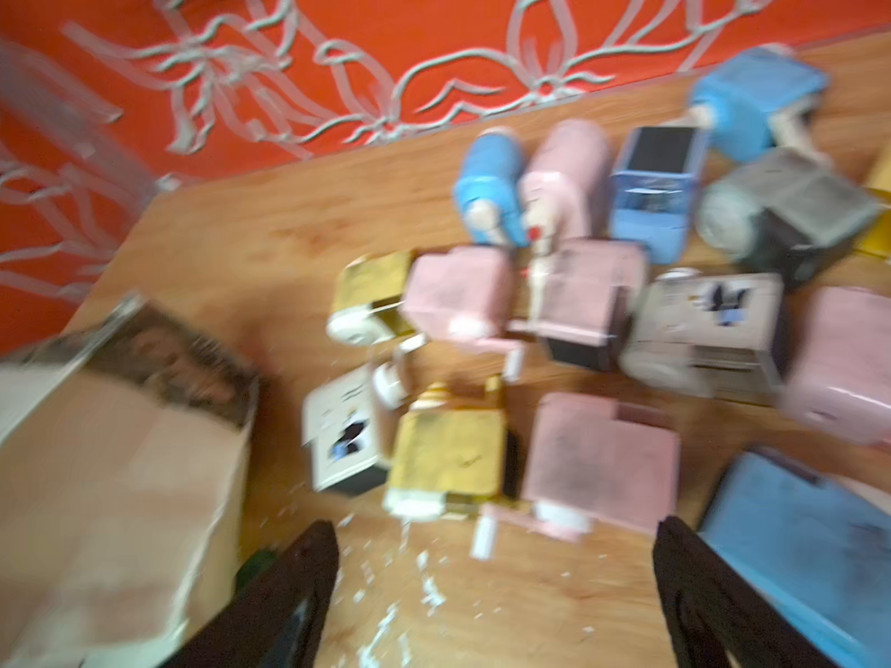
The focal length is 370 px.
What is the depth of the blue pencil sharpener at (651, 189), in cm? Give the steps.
Real size ≈ 5.5 cm
Edges: (613, 181), (692, 199)
Apparent size = √((692 - 613)² + (199 - 181)²) = 81 px
Distance from the camera = focal length × real size / apparent size = 370 × 5.5 / 81 = 25.1 cm
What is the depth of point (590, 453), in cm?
21.2
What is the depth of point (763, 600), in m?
0.07
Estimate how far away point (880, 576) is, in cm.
15.4
